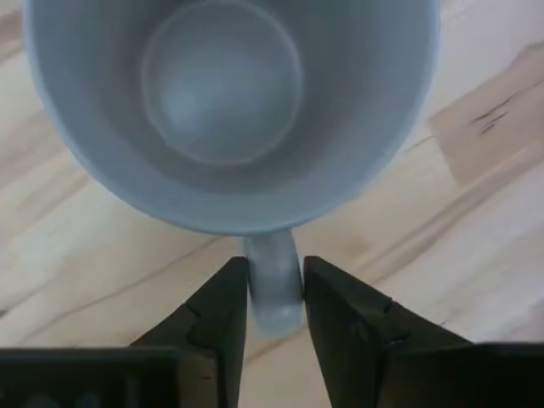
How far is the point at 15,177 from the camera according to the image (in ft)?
0.546

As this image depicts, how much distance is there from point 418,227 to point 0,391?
20.6cm

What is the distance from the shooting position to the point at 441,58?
19.7cm

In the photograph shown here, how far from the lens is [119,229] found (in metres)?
0.180

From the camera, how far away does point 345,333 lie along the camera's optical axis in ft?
0.252

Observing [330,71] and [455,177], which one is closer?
[330,71]

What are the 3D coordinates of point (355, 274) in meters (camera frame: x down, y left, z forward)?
(0.039, -0.045, 0.207)

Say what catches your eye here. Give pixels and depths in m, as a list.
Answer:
- pale grey-white ceramic mug [228,108]: 0.159 m

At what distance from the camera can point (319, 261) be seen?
0.333 feet

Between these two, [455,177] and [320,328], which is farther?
[455,177]

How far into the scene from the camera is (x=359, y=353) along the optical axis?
7.0cm

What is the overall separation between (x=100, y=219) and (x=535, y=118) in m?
0.238

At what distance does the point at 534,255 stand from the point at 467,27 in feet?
0.440

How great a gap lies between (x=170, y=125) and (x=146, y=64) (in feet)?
0.088

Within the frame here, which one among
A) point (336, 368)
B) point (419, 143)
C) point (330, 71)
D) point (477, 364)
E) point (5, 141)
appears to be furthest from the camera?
point (419, 143)

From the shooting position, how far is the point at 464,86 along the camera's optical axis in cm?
20.2

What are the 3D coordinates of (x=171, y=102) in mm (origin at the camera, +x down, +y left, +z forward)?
(-44, 44, 155)

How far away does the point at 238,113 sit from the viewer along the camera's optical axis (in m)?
0.160
